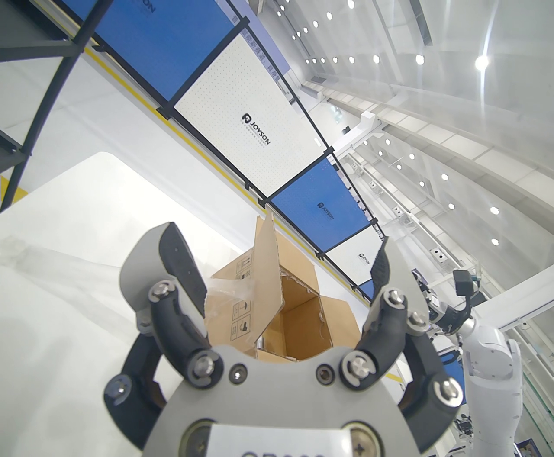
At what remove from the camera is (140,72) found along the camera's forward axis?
1.824 m

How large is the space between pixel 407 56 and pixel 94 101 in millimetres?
6770

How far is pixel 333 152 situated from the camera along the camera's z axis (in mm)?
2506

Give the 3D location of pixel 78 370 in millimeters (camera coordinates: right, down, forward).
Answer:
(-281, 195, 259)

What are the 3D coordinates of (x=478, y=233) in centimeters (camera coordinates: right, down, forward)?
(580.2, 13.4, 580.6)

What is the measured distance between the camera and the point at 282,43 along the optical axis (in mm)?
6669

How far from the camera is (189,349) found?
68 millimetres

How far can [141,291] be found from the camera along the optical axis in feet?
0.262

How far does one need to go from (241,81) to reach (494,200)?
20.990 ft

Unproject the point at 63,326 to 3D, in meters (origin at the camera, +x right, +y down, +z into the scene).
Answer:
(-0.313, 0.140, 0.272)

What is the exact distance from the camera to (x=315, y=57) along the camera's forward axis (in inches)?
279.20

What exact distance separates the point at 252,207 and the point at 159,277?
2.507 m

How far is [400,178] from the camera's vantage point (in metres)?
7.056

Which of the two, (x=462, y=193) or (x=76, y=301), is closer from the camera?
(x=76, y=301)

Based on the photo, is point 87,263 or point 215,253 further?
point 215,253

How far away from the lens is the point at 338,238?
3.380 meters

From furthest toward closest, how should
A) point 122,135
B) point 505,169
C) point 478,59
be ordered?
point 505,169 → point 478,59 → point 122,135

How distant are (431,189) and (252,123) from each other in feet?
22.168

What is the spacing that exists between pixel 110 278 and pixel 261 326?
0.289 m

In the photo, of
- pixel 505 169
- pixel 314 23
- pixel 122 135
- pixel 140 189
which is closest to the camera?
pixel 140 189

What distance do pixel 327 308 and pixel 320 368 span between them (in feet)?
2.064

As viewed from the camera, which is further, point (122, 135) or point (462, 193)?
point (462, 193)

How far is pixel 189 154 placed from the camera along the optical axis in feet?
6.634
